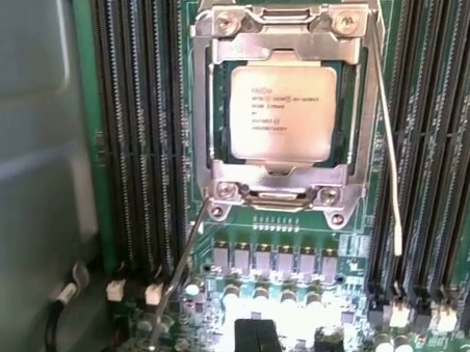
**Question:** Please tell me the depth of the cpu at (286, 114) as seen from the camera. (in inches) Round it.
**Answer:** 7

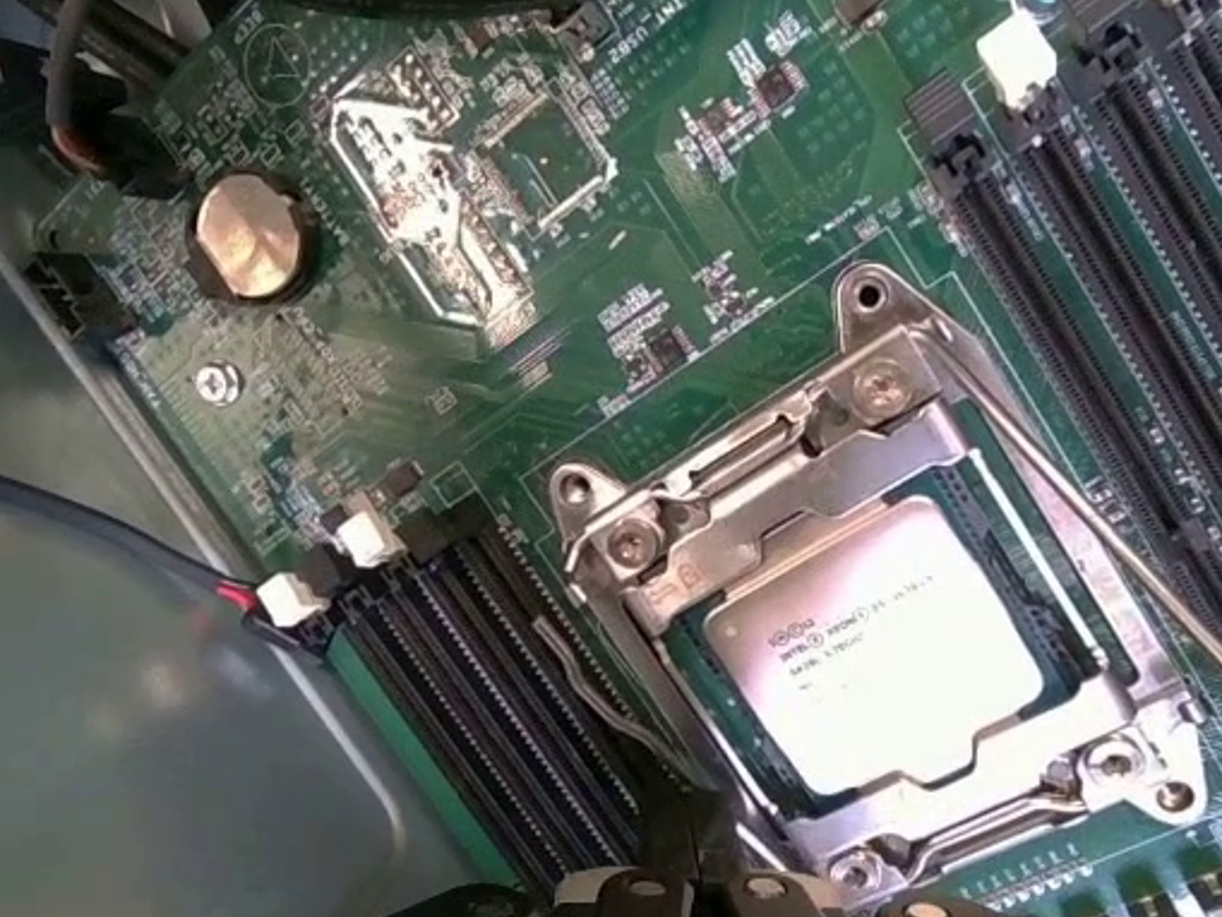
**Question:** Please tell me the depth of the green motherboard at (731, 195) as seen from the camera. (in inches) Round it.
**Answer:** 6

